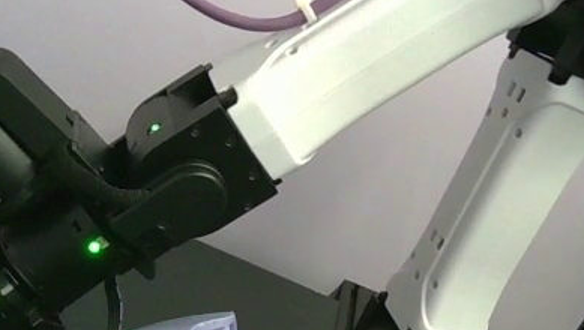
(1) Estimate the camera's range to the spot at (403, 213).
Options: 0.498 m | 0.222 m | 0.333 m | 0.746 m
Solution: 0.746 m
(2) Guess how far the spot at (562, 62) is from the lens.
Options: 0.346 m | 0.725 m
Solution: 0.346 m
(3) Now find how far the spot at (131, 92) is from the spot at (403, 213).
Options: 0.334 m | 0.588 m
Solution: 0.334 m
